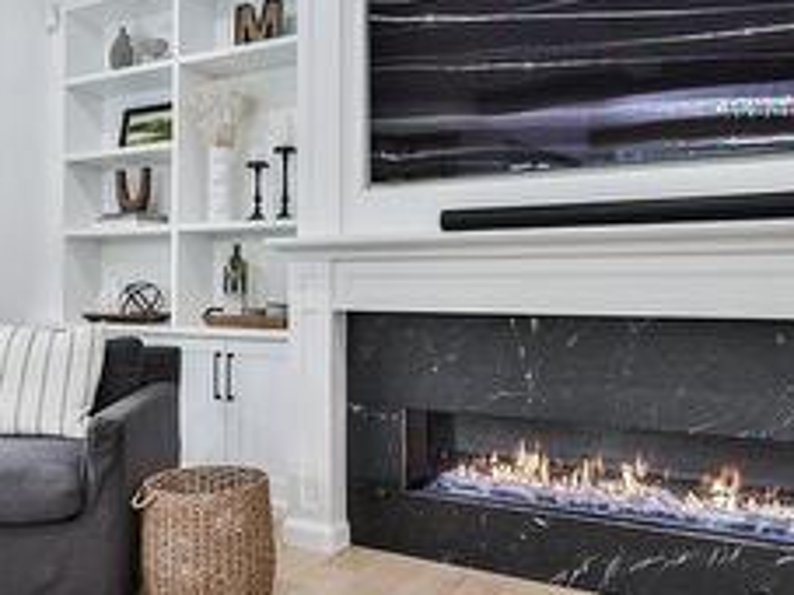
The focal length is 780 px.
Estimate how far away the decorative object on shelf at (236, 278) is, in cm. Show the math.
Edges: (235, 242), (235, 312)
Actual size: about 32.0 cm
Size in pixels = 312 - 242 = 70 px
Distance = focal length * actual size / size in pixels = 780 * 32.0 / 70 = 356.6 cm
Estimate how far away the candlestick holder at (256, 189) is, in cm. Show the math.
Edges: (257, 158), (257, 221)
Actual size: about 28.9 cm
Size in pixels = 221 - 158 = 63 px
Distance = focal length * actual size / size in pixels = 780 * 28.9 / 63 = 357.8 cm
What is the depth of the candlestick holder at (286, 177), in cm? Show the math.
Edges: (285, 144), (288, 219)
Actual size: about 33.8 cm
Size in pixels = sqrt((288 - 285)^2 + (219 - 144)^2) = 75 px
Distance = focal length * actual size / size in pixels = 780 * 33.8 / 75 = 351.5 cm
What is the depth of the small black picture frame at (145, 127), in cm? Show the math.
Edges: (119, 124), (173, 124)
Actual size: about 26.9 cm
Size in pixels = 173 - 119 = 54 px
Distance = focal length * actual size / size in pixels = 780 * 26.9 / 54 = 388.6 cm
